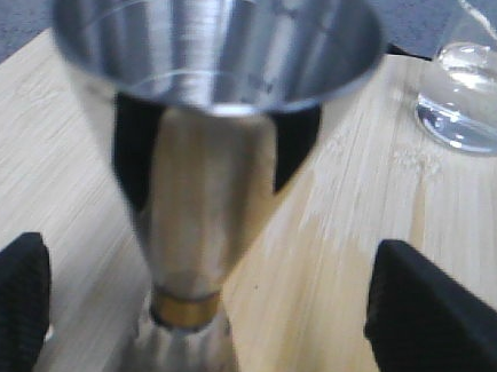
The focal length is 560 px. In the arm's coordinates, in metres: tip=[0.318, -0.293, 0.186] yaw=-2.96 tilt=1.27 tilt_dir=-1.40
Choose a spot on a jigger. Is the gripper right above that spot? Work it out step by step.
Jigger: pixel (218, 56)
Where the gripper would land: (208, 311)
Offset right in the picture ≈ -0.002 m
Offset up in the picture ≈ 0.012 m
Picture right, in the arm's axes = (cos(yaw), sin(yaw)) = (cos(-2.96), sin(-2.96)) = (-0.984, -0.181)
Picture up, in the arm's axes = (-sin(yaw), cos(yaw)) = (0.181, -0.984)
Move = offset right × picture right + offset up × picture up = -0.002 × (-0.984, -0.181) + 0.012 × (0.181, -0.984) = (0.004, -0.011) m
New position = tip + move = (0.318, -0.293) + (0.004, -0.011) = (0.322, -0.304) m
Distance to move = √(0.004² + (-0.011)²) = 0.012 m
Lined up (within 0.02 m)? 0.012 < 0.02, so yes
